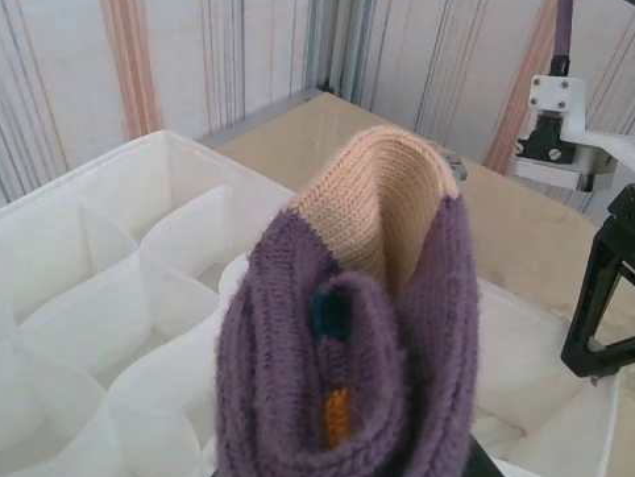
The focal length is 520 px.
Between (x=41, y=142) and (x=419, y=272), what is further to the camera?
(x=41, y=142)

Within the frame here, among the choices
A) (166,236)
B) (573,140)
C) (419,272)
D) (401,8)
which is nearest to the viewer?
(419,272)

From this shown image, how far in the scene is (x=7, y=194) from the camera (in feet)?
1.437

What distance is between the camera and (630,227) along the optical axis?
0.193m

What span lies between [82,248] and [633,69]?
1.709 ft

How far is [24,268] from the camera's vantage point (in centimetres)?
31.1

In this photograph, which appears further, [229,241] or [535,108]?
[229,241]

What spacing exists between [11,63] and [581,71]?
0.525 m

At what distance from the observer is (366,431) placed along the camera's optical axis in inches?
2.43

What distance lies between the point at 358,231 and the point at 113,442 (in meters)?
0.195

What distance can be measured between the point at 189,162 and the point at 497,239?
296 millimetres

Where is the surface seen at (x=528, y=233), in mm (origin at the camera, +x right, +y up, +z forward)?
(211, 5, 499)

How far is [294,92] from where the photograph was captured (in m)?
0.687

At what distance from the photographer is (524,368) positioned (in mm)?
296

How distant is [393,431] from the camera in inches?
2.42

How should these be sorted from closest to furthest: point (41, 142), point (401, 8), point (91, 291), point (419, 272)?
1. point (419, 272)
2. point (91, 291)
3. point (41, 142)
4. point (401, 8)

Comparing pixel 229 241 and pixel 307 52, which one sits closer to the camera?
pixel 229 241

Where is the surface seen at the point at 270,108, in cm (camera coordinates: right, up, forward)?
(-5.8, 16.4, 65.1)

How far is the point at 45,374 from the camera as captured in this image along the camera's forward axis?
25.9 centimetres

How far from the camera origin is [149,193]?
1.252 feet

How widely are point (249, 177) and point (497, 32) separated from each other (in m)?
0.374

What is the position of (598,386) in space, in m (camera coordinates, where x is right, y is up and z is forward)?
(0.146, -0.077, 0.258)

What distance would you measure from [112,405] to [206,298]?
74 mm
